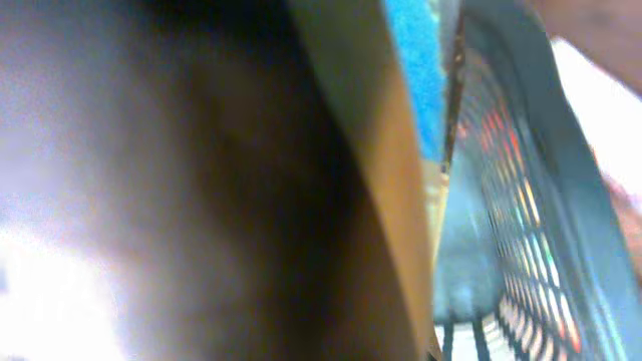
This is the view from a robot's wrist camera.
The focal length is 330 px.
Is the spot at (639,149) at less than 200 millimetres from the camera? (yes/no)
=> No.
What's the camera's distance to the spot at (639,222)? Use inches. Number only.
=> 13.7
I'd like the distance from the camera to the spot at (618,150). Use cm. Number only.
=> 32.0
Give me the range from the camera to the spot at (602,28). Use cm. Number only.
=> 38.6
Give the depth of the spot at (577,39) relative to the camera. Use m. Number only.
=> 0.396
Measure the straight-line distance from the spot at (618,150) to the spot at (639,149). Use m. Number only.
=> 0.015
